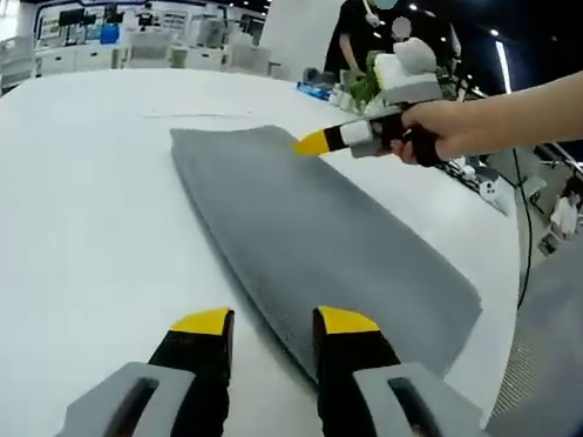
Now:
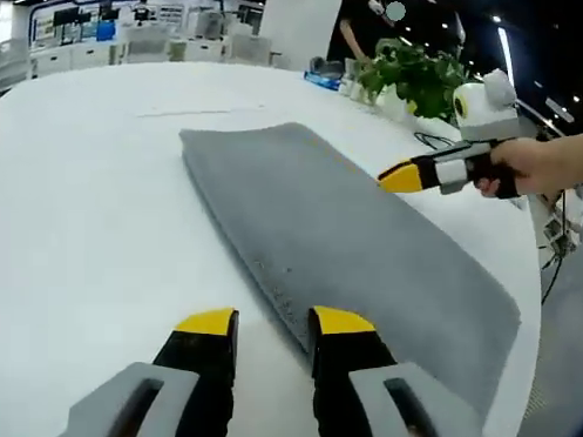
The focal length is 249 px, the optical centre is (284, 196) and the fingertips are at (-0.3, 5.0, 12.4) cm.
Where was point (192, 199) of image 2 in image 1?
[182, 199]
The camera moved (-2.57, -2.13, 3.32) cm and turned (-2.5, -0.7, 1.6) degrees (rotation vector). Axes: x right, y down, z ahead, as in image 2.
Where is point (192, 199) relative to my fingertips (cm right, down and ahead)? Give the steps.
In image 1: (182, 199)
Lens distortion: small
Without the rotation = (182, 199) rotated by (2.5, 0.7, -1.6) degrees = (185, 191)
Disparity in y = 191 - 199 = -8 px, too small to triangulate
Depth ~ 20.2 cm
Right of the camera ~ -7.8 cm
Down from the camera ~ 0.2 cm
From the fingertips = (right, down, depth) - fingertips = (-7.8, 0.2, 20.2) - (-0.3, 5.0, 12.4) = (-7.5, -4.8, 7.8) cm
Between the fingers? no
